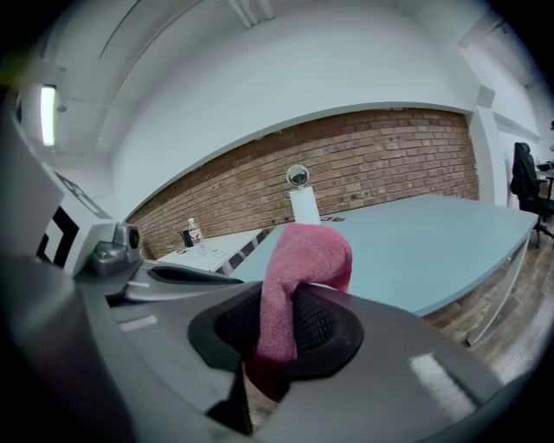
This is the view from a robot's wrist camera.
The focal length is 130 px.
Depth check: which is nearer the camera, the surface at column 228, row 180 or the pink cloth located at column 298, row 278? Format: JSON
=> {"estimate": "pink cloth located at column 298, row 278"}
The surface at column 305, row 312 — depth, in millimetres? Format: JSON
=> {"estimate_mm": 74}
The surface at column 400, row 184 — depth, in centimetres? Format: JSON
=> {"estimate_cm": 71}
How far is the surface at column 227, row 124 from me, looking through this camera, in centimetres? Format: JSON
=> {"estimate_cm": 80}
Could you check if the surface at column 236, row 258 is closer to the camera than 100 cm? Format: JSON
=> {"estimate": true}
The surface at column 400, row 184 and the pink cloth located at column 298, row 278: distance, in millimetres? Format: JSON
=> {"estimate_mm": 1077}
